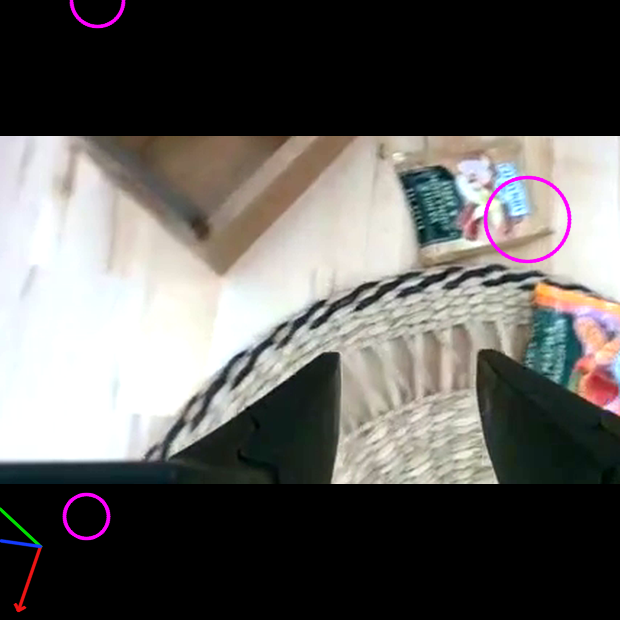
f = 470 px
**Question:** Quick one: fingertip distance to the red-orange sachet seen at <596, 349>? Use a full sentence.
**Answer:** From the end effector fingertips to the red-orange sachet seen at <596, 349> it is 17.0 cm.

